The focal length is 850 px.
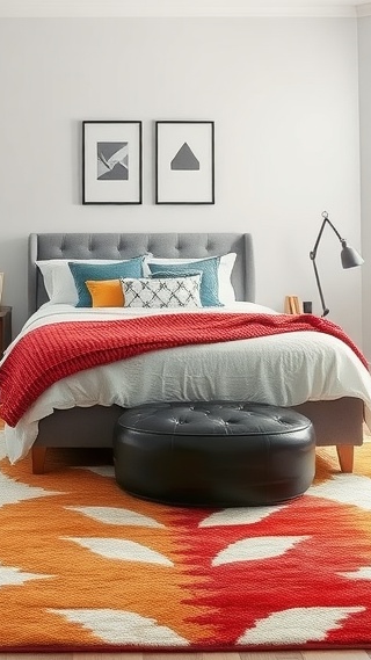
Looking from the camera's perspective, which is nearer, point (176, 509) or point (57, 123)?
point (176, 509)

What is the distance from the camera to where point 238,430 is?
3137 millimetres

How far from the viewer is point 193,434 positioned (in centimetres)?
311

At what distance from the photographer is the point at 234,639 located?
219 centimetres

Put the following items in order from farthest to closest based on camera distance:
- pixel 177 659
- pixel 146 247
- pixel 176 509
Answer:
pixel 146 247 > pixel 176 509 > pixel 177 659

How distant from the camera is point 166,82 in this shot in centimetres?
620

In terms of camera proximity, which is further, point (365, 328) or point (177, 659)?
point (365, 328)

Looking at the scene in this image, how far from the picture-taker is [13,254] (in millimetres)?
6230

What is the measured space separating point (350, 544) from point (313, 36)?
4501 millimetres

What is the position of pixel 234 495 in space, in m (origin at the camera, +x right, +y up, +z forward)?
(0.18, -0.61, 3.17)

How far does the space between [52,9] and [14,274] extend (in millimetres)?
1954

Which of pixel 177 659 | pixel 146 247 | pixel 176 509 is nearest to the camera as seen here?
pixel 177 659

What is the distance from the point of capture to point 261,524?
3.04 m

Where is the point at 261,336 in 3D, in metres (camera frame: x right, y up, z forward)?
(0.34, -0.03, 3.82)

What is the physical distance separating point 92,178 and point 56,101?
622 millimetres

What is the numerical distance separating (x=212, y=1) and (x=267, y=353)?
344 cm

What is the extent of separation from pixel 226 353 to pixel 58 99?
3.25m

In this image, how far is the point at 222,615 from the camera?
2.31 meters

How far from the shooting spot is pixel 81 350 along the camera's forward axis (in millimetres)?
3566

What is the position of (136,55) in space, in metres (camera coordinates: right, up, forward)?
(-0.36, 2.02, 6.18)

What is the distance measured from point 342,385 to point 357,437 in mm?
269

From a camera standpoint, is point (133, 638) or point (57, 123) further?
point (57, 123)

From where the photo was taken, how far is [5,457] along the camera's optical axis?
13.1ft
